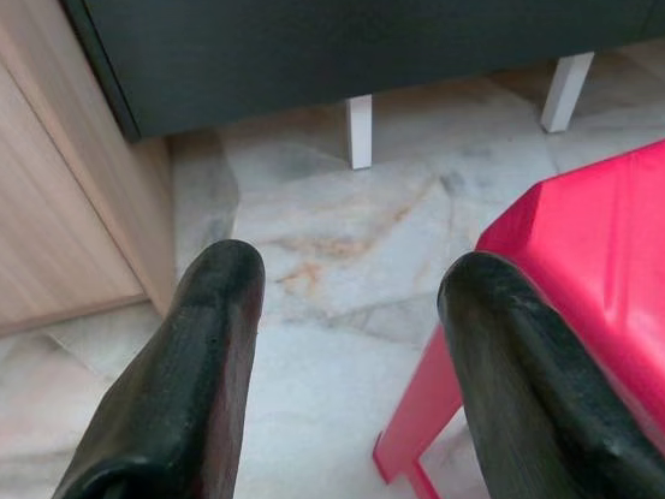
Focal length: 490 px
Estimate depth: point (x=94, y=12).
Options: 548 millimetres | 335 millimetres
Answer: 548 millimetres
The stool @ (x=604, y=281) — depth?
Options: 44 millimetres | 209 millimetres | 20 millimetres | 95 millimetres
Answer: 209 millimetres
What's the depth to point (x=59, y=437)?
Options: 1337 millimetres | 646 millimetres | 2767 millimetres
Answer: 646 millimetres
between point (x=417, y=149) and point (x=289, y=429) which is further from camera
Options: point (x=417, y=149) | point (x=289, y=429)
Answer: point (x=417, y=149)
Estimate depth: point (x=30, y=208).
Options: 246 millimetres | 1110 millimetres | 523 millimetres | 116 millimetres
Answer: 523 millimetres
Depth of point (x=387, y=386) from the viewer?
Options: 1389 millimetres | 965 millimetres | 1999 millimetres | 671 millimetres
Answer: 671 millimetres
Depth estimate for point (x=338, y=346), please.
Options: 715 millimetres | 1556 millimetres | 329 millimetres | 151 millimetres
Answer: 715 millimetres
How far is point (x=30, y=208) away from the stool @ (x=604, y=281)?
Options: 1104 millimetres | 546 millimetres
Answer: 546 millimetres
